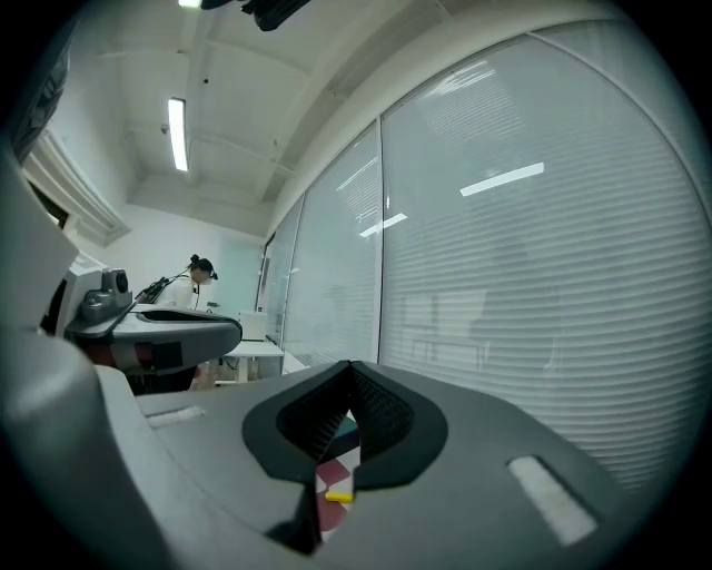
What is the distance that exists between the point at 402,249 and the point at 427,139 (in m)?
0.490

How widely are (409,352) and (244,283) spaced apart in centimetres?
316.8

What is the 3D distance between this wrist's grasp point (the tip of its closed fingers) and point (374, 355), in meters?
0.522

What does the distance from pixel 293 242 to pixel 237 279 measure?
1933 millimetres

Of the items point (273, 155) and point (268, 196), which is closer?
point (273, 155)

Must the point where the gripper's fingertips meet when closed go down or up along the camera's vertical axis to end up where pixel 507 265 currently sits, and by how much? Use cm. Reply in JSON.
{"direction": "up", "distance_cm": 9.3}

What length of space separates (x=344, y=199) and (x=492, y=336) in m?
0.967

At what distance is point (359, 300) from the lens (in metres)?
0.698

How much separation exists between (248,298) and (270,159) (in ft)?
7.774

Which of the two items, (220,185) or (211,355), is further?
(220,185)

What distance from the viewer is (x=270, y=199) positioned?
3.164 metres

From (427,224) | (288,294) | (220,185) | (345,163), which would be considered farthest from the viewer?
(220,185)

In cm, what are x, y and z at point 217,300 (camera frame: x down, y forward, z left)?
(30.6, 243.0, 241.9)

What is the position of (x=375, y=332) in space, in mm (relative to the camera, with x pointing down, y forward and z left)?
(182, 597, -68)

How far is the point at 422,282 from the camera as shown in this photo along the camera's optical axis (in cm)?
49.7

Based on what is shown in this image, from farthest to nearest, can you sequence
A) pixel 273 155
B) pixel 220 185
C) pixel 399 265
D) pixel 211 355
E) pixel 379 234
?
1. pixel 220 185
2. pixel 273 155
3. pixel 379 234
4. pixel 399 265
5. pixel 211 355

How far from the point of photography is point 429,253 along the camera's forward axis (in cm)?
49.1

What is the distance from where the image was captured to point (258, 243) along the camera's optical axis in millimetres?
2973

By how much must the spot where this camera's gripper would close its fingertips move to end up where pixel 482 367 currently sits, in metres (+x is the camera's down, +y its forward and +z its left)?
(0.150, 0.213, -0.304)

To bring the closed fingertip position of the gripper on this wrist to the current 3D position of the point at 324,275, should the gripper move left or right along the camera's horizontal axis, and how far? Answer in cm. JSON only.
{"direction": "left", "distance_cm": 18.2}

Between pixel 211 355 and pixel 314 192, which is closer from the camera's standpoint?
pixel 211 355

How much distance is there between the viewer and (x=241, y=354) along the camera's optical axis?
3.199ft

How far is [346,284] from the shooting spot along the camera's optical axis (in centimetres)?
78.8

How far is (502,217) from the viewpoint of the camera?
13.07 inches

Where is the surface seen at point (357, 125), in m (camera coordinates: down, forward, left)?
(-1.211, 1.019, -0.006)

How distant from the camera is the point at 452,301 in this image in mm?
415

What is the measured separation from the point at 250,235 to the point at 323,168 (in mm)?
2360
